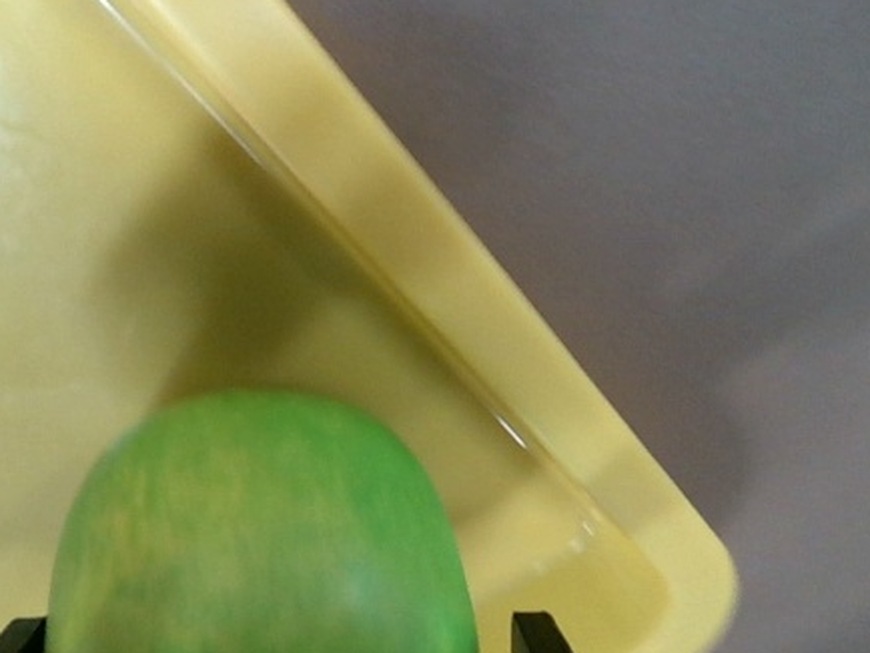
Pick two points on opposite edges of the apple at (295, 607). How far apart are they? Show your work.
Real size ≈ 7.1 cm
Edge pixels: (49, 607), (472, 607)
Size in pixels = 472 − 49 = 423 px
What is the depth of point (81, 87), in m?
0.128
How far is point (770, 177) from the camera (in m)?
0.149
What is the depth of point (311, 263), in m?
0.150
